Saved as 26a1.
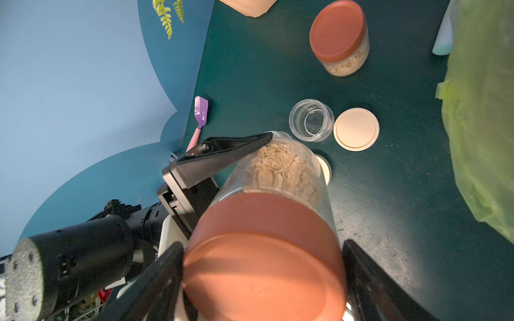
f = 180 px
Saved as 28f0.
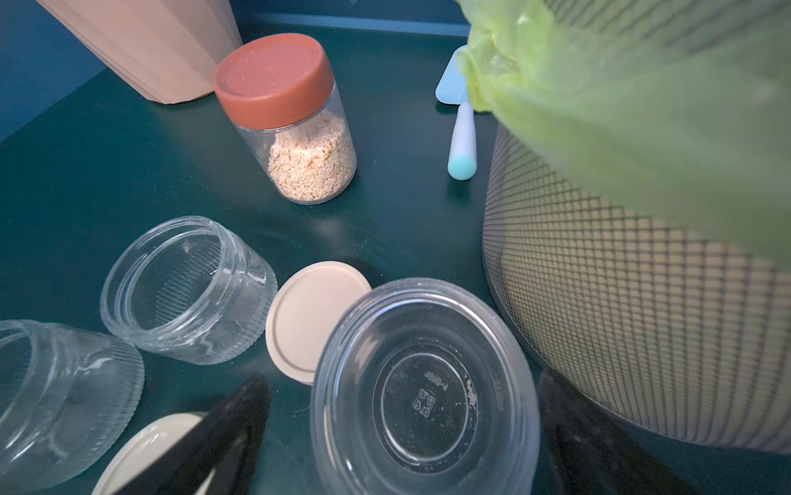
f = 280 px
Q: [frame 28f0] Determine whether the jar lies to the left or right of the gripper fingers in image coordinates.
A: left
